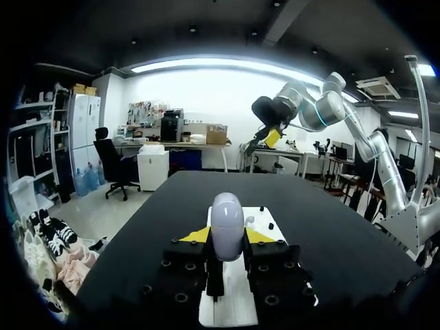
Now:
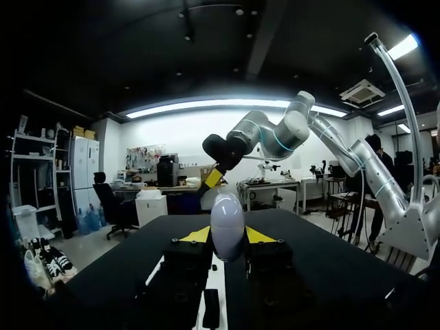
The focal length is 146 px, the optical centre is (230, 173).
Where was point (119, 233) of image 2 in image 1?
[118, 191]
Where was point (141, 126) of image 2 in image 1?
[146, 81]
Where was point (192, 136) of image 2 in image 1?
[201, 92]
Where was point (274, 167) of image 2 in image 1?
[281, 134]
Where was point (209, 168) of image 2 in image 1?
[215, 126]
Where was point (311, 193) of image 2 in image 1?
[311, 168]
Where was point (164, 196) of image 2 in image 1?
[167, 152]
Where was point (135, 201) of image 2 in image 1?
[137, 157]
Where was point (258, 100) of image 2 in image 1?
[273, 67]
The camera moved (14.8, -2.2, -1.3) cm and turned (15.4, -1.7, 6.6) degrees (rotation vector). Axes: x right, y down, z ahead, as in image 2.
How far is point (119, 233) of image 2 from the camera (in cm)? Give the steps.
Match in image 1: (118, 191)
Lens distortion: too large to triangulate
Estimated depth ~ 184.8 cm
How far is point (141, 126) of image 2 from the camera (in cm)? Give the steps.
Match in image 1: (146, 81)
Lens distortion: too large to triangulate
Estimated depth ~ 311.6 cm
